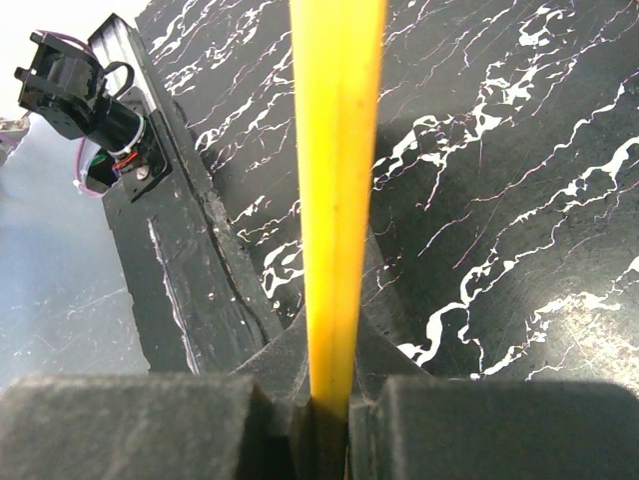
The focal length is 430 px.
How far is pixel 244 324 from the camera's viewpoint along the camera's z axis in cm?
39.9

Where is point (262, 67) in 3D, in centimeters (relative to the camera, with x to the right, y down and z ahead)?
(-6.8, -20.4, 51.8)

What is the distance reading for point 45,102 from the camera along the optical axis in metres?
0.484

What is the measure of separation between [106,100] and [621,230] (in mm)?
555

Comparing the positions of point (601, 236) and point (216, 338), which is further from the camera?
point (216, 338)

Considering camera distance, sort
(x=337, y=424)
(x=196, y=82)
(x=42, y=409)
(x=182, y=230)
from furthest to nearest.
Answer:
(x=196, y=82)
(x=182, y=230)
(x=337, y=424)
(x=42, y=409)

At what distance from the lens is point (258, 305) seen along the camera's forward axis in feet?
1.309

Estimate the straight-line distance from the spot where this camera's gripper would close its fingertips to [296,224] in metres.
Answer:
0.263

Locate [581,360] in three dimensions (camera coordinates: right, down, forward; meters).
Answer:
(0.163, 0.075, 0.259)

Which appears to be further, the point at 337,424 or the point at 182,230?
the point at 182,230

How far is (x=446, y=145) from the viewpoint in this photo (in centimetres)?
35.9

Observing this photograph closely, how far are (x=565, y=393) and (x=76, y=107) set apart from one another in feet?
1.879

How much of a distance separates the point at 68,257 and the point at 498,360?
54.0 centimetres

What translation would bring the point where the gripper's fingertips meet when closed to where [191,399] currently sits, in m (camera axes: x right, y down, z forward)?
(-0.009, -0.007, -0.116)

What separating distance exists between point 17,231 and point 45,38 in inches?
12.90

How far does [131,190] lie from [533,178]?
1.519ft

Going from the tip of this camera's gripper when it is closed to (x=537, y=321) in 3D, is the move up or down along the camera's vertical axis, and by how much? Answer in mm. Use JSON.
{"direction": "down", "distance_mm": 35}

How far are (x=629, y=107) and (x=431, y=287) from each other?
19.0cm

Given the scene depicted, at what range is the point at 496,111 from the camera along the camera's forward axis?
34.7cm

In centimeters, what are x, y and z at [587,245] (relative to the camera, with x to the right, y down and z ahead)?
(17.9, 0.4, 28.0)

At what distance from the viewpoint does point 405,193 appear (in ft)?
1.190

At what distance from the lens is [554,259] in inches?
11.31

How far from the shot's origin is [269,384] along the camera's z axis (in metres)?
0.074

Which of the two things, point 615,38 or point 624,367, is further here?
point 615,38

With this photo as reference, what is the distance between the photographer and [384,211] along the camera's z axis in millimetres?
367

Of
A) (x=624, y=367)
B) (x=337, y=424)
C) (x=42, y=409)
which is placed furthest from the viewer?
(x=624, y=367)

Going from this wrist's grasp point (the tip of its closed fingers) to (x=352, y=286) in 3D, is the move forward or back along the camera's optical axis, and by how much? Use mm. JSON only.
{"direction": "back", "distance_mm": 85}
